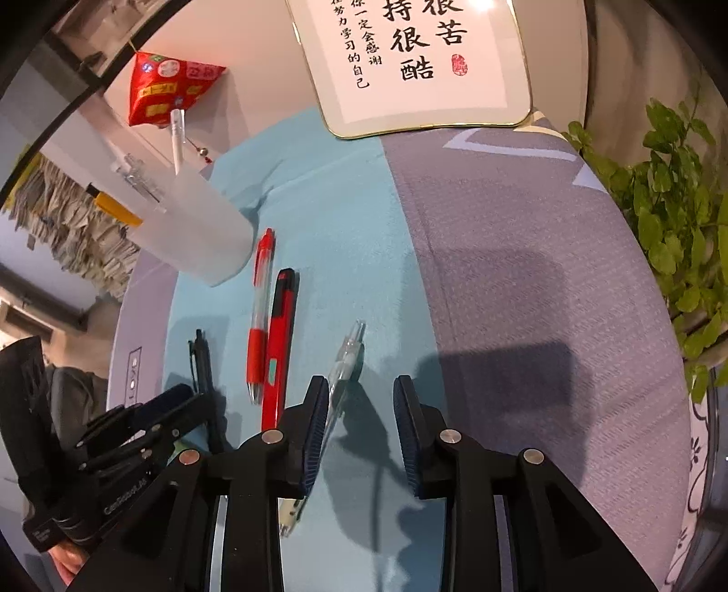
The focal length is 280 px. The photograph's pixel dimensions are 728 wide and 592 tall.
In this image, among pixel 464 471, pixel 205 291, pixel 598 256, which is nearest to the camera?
pixel 464 471

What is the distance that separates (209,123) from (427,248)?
24.78 inches

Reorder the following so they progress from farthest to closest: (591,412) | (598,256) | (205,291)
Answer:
(205,291), (598,256), (591,412)

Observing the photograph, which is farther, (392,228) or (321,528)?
(392,228)

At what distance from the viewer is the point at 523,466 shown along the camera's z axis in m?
0.06

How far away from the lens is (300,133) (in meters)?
0.28

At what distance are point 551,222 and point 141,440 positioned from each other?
0.886ft

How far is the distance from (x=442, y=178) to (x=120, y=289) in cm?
170.1

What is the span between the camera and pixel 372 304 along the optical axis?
6.41 inches

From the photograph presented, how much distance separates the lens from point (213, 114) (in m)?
0.45

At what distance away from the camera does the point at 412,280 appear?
0.16m

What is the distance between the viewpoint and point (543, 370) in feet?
0.38

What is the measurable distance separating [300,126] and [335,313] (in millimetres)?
271

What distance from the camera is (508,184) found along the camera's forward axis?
15.8 centimetres

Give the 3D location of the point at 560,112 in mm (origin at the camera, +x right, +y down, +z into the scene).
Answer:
(497, -498, 433)

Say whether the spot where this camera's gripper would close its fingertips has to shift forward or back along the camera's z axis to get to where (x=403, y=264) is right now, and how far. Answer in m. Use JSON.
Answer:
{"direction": "forward", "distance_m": 0.036}

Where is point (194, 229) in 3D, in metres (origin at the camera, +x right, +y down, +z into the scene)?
(-0.122, -0.060, 0.173)

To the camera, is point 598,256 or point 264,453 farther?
point 598,256

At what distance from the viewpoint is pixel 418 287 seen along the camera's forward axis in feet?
0.51

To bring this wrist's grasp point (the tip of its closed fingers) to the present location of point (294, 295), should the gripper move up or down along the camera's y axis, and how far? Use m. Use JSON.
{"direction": "up", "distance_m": 0.047}

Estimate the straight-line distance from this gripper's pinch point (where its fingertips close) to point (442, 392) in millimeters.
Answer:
39

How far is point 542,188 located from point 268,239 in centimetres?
20.9

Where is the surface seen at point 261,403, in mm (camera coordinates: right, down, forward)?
(-65, 59, 167)

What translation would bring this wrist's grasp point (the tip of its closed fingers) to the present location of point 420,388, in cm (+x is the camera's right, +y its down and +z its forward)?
(2.8, 0.2, 0.6)

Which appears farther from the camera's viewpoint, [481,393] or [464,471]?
[481,393]

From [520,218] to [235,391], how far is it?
0.726 feet

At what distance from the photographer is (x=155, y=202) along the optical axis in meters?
0.14
